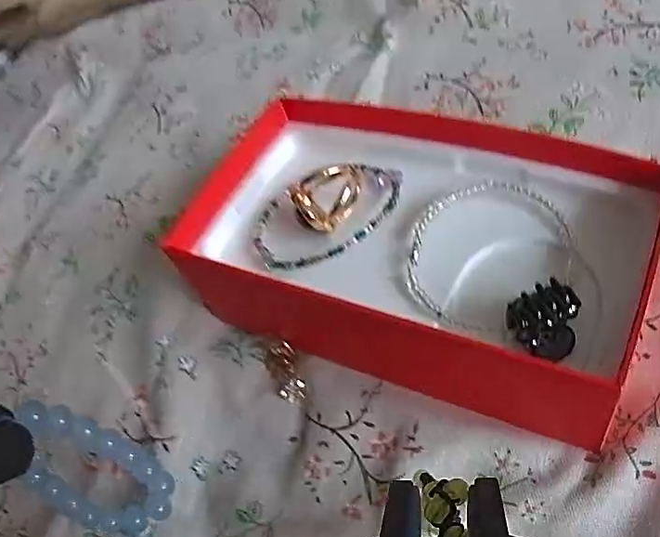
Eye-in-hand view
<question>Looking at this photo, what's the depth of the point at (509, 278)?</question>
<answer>The depth is 19.6 cm.</answer>
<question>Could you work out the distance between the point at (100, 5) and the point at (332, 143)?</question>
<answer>I get 42.9 cm.</answer>
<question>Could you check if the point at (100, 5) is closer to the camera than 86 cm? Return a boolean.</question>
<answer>True</answer>
